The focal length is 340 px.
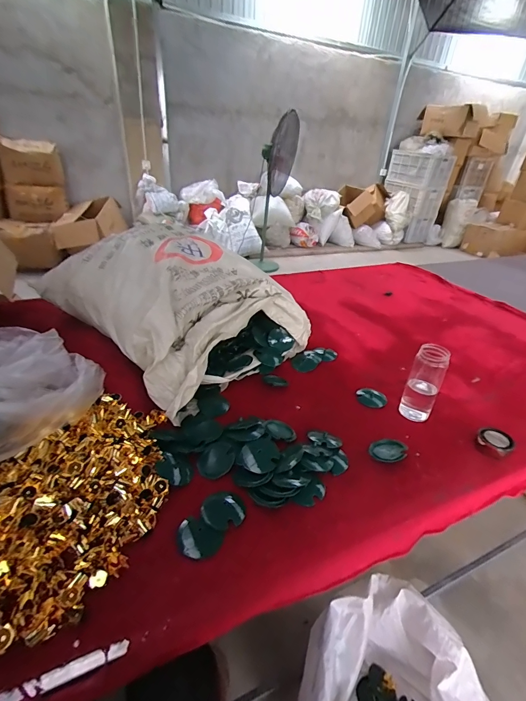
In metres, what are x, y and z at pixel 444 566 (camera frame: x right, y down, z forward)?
(0.683, 0.813, 1.262)

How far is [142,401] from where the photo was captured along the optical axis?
0.811 metres

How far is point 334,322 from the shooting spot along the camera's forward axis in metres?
1.141

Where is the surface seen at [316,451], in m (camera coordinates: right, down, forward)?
(0.109, 0.205, 0.679)

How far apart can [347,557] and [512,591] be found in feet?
3.472

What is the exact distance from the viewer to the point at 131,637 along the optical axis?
1.410 feet

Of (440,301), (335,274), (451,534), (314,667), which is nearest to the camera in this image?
(314,667)

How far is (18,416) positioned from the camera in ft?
1.894

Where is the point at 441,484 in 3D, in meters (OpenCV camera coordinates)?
(0.348, 0.263, 0.656)

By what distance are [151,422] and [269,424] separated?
26.0 centimetres

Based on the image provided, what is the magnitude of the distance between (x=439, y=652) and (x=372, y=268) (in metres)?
1.571

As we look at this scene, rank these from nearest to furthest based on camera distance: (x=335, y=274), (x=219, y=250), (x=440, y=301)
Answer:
(x=219, y=250)
(x=440, y=301)
(x=335, y=274)

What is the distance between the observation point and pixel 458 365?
1009 millimetres

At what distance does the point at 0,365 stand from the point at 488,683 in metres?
1.466

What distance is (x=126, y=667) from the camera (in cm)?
42.4

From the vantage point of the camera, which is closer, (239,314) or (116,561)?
(116,561)

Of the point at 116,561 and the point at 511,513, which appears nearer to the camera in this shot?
the point at 116,561

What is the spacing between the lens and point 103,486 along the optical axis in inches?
22.20

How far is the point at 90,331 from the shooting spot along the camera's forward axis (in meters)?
0.973

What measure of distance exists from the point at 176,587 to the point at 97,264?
889 millimetres

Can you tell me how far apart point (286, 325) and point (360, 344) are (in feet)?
0.902

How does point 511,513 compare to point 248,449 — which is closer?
point 248,449

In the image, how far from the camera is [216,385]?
2.885 ft
